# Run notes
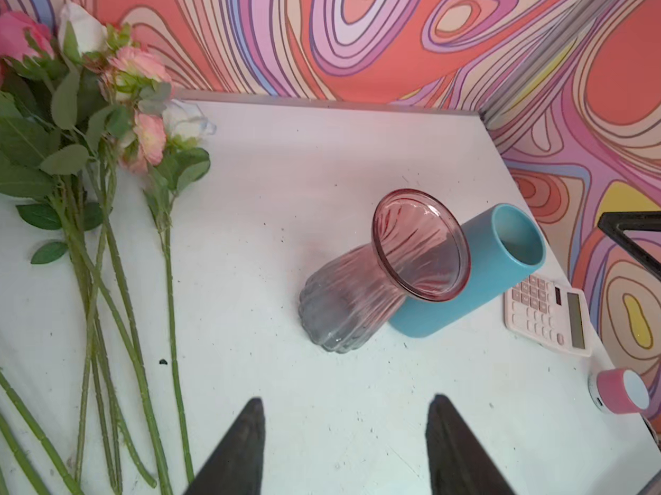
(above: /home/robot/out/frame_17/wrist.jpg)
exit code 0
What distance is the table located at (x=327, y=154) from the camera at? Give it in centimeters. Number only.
59.6
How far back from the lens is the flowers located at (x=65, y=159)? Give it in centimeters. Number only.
34.8
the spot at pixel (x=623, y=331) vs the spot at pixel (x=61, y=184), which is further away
spot at pixel (x=623, y=331)
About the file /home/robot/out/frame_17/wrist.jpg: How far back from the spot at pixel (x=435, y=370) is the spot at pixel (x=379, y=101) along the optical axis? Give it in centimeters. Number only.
22.6
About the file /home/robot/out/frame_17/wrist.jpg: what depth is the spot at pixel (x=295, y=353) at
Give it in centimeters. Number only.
44.3
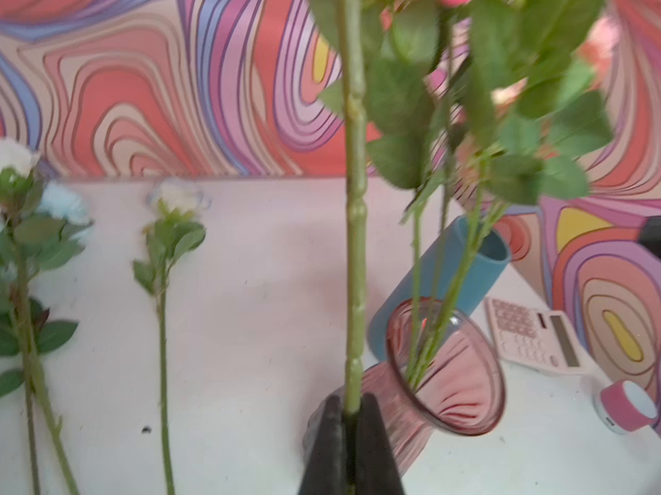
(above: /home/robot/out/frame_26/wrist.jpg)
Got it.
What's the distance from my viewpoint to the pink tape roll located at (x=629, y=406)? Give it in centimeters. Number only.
54.3
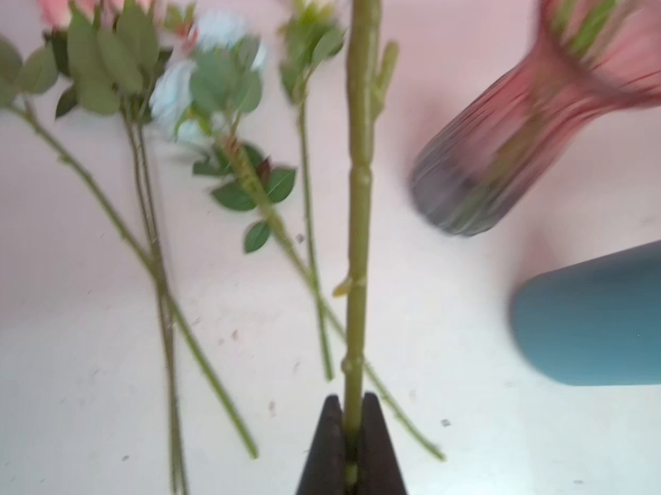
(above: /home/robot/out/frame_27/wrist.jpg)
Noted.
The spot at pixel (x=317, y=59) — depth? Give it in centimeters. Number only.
39.1
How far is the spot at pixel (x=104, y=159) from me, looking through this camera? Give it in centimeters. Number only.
34.5
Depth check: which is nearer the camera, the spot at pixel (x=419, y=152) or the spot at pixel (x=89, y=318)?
spot at pixel (x=89, y=318)
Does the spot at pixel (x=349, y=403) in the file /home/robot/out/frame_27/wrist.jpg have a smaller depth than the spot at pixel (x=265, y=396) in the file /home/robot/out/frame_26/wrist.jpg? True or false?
true
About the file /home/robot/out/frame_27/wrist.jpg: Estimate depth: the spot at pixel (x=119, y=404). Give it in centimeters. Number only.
29.1
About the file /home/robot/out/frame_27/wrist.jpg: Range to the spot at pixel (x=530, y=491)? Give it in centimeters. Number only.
31.3
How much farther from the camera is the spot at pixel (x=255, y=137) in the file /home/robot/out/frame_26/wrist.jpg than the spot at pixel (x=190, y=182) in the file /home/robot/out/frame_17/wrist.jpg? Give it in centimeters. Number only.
18.8
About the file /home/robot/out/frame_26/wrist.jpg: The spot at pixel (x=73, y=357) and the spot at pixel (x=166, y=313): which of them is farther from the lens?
spot at pixel (x=166, y=313)
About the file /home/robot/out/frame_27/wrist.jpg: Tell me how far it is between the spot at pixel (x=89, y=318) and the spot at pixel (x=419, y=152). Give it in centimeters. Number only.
35.4
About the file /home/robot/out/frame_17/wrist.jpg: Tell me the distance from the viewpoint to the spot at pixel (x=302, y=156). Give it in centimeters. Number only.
57.3
